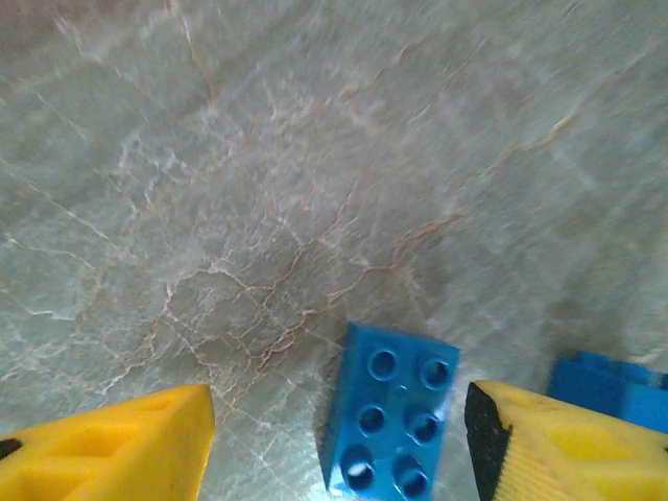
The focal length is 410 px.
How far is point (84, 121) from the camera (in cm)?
12.9
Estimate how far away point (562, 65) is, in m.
0.151
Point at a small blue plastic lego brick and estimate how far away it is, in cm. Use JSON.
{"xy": [390, 404], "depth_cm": 11.8}
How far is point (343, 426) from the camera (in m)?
0.117
